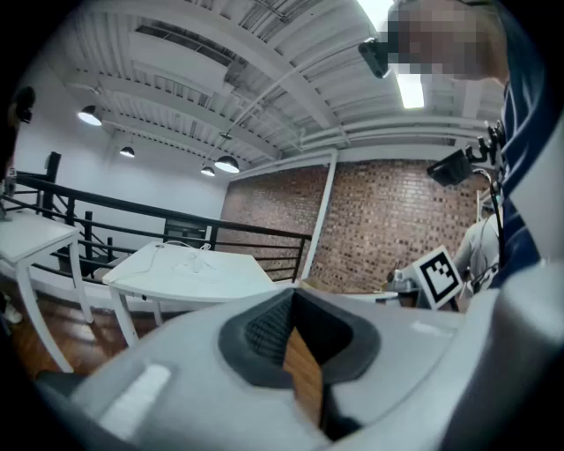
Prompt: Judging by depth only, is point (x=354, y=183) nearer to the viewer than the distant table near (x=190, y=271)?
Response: nope

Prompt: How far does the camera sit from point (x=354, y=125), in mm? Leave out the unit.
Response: 1434

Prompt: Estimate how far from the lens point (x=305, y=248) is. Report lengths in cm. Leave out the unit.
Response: 239

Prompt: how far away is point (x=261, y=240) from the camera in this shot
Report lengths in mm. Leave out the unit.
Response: 3392

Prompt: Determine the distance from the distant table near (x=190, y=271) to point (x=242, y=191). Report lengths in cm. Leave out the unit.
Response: 453

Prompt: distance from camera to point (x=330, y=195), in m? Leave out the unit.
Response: 2.16

